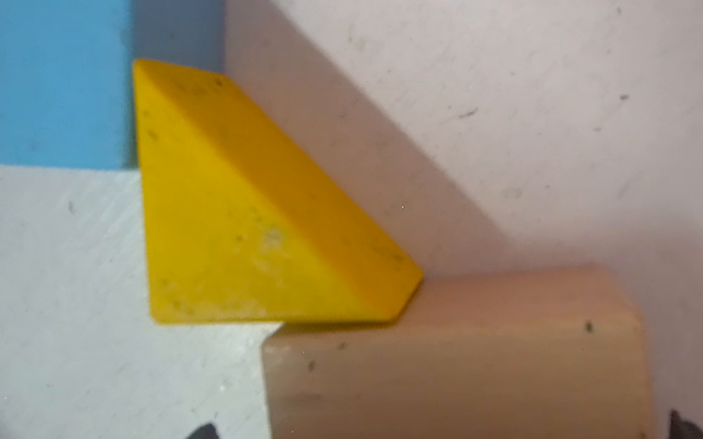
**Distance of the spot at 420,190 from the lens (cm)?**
I'd estimate 10.7 centimeters.

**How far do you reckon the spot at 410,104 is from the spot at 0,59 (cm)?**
~7.2 centimeters

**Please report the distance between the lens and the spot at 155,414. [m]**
Roughly 0.134 meters.

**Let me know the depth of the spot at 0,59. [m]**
The camera is 0.101 meters from the spot at 0,59.

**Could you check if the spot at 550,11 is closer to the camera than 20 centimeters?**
Yes

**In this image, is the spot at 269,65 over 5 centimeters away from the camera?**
Yes

